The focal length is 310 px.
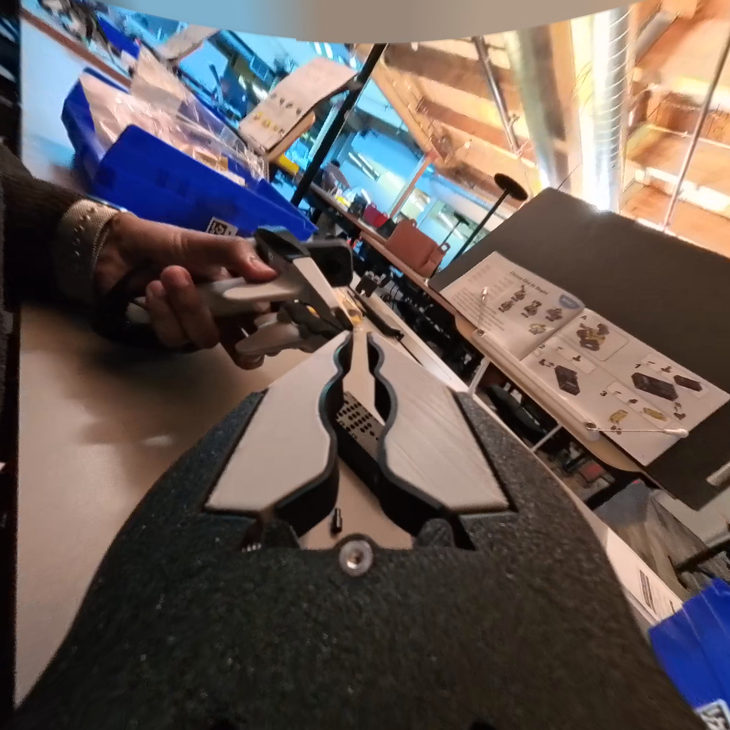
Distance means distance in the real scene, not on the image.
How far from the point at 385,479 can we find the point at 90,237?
0.831 ft

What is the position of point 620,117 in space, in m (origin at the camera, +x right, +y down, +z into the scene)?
(2.191, -2.122, 2.624)

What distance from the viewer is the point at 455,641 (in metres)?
0.043

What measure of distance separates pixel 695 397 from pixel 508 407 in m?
1.887

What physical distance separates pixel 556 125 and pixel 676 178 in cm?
141.7

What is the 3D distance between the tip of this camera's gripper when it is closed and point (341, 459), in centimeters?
16.1

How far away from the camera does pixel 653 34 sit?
2518 millimetres

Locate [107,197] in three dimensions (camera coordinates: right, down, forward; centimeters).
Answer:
(-29.2, -18.9, 34.7)

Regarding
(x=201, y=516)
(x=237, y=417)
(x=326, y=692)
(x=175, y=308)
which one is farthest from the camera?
(x=175, y=308)

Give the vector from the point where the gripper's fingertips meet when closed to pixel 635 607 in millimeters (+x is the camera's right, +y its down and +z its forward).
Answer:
(351, 329, 245)

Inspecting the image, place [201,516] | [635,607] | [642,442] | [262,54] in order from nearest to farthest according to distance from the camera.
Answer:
[201,516], [642,442], [635,607], [262,54]

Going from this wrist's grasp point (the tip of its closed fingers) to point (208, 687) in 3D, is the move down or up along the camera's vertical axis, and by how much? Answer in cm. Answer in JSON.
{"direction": "down", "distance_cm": 5.6}

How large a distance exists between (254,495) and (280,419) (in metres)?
0.023

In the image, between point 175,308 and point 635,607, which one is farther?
point 635,607

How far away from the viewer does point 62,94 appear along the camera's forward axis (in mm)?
603

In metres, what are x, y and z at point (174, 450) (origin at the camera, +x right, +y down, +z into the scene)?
(-0.118, 0.053, 0.189)

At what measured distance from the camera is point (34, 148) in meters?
0.370

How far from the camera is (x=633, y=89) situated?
10.019 ft

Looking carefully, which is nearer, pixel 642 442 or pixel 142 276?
pixel 142 276

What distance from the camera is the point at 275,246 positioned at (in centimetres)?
21.0

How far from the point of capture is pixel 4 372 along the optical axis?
0.169 meters

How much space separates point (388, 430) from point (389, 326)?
602 millimetres

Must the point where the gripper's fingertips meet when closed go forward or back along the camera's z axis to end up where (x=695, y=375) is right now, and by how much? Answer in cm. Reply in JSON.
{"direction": "forward", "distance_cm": 22.2}

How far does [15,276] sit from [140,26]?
18.362 feet

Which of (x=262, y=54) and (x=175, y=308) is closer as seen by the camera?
(x=175, y=308)

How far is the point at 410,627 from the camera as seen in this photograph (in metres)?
0.044

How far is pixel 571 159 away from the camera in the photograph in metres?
3.811
